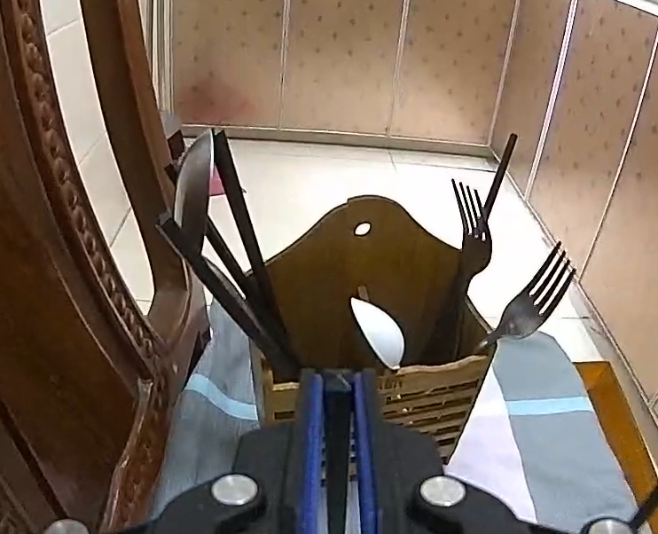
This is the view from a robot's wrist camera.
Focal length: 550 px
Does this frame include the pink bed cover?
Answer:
no
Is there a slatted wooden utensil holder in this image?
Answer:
yes
